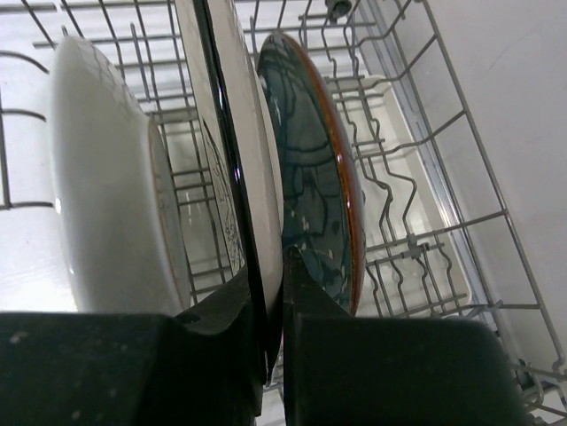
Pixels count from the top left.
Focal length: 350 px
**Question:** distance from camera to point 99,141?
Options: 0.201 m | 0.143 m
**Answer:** 0.143 m

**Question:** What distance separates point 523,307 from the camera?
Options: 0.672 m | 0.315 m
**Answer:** 0.315 m

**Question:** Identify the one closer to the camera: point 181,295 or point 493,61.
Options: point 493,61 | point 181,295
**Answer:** point 181,295

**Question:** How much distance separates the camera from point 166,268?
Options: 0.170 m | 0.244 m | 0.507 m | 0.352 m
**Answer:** 0.170 m

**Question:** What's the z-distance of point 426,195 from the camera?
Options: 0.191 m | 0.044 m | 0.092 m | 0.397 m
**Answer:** 0.397 m

